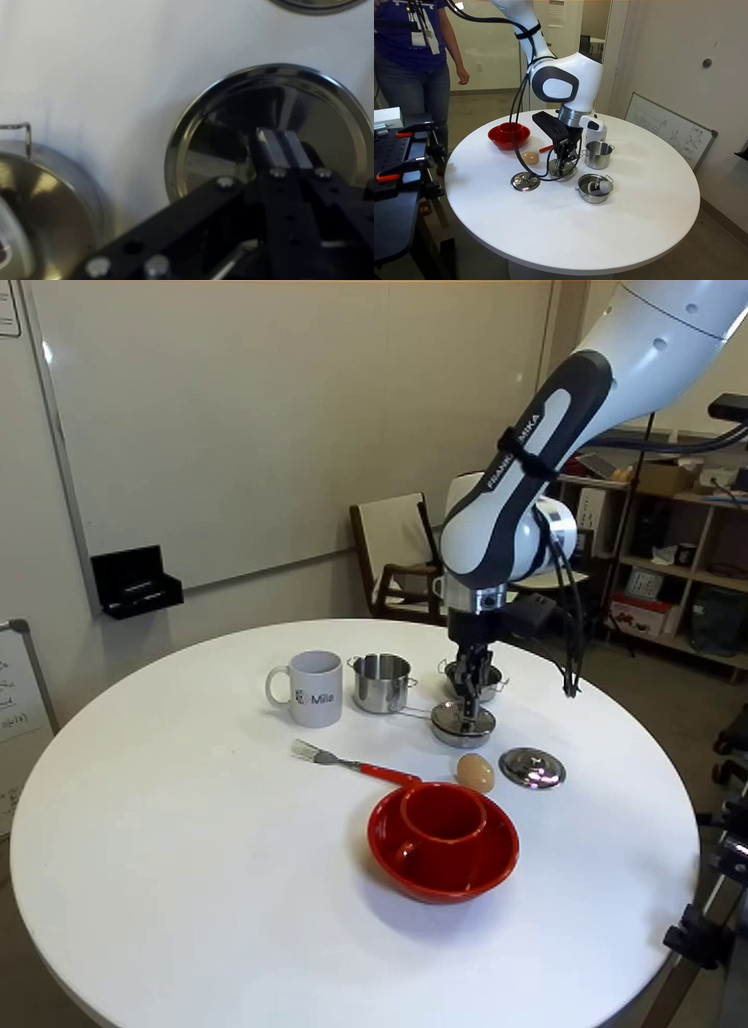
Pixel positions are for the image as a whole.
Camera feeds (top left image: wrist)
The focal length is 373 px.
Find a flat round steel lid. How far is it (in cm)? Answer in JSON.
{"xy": [332, 112], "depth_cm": 17.9}
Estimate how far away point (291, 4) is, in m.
0.185
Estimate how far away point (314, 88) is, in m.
0.176
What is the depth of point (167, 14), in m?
0.184
